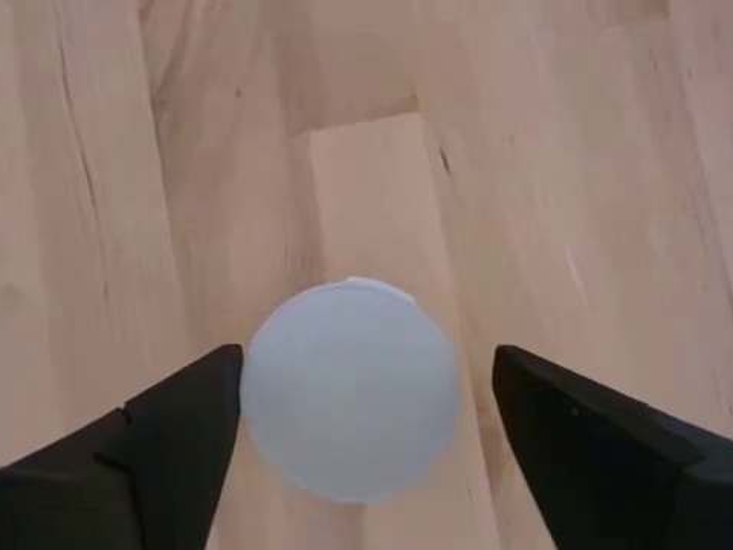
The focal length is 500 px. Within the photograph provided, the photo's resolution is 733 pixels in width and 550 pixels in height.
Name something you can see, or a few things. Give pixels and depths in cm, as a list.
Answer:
- white cap (351, 388): 9.9 cm

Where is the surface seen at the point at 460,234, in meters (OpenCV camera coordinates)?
(0.031, -0.014, 0.171)

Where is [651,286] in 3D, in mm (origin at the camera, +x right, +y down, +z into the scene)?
(95, 4, 173)

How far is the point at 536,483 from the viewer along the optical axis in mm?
92

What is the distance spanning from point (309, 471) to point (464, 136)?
12.3cm

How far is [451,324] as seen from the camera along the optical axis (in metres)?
0.168

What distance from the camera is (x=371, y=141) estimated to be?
0.172 m

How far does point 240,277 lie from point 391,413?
0.085 m

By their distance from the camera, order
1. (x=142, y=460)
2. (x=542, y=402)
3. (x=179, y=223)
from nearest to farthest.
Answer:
(x=142, y=460)
(x=542, y=402)
(x=179, y=223)

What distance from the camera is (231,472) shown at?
0.524 feet

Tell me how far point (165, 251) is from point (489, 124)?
0.119 meters

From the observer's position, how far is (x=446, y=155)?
0.173 metres

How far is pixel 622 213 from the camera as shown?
0.573 feet

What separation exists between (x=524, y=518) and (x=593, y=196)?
0.110m

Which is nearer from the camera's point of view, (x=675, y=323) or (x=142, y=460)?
(x=142, y=460)

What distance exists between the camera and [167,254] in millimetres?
164

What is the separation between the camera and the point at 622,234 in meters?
0.174

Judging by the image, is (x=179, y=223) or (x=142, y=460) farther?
(x=179, y=223)
